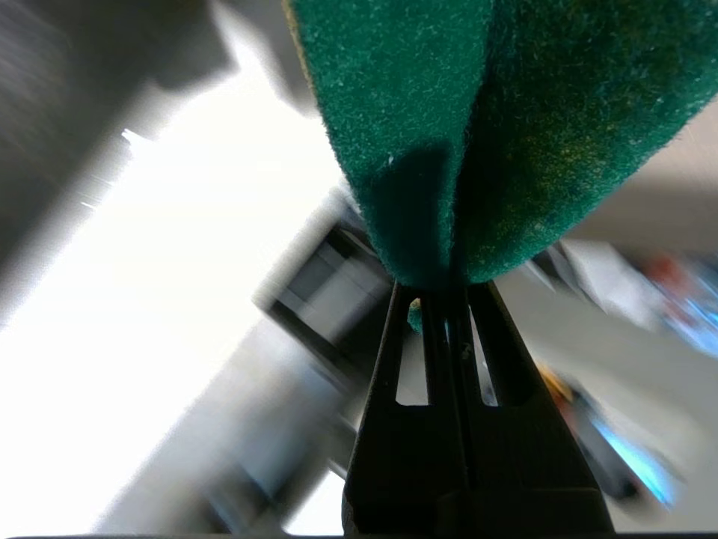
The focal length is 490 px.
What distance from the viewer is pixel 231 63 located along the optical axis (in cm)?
20.6

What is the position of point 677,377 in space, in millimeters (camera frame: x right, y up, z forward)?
(184, -63, 265)

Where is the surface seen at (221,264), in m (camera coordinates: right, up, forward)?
(-0.069, 0.002, 0.252)

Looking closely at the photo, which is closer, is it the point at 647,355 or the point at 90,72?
the point at 90,72

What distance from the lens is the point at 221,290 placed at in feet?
0.853

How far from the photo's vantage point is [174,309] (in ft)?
0.809

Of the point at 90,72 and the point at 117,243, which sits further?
the point at 117,243

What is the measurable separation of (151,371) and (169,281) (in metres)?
0.051

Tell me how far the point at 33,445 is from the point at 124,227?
0.107 meters

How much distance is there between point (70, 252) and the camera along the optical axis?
0.202 meters

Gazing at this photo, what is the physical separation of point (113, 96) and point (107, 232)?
5.4 cm

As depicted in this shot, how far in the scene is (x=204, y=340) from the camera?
10.55 inches

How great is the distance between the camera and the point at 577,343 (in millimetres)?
322

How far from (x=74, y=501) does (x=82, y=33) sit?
0.725ft

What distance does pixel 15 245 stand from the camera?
18.9 centimetres

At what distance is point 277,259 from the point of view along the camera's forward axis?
0.900ft

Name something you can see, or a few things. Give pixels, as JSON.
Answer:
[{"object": "sponge", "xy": [505, 127]}]
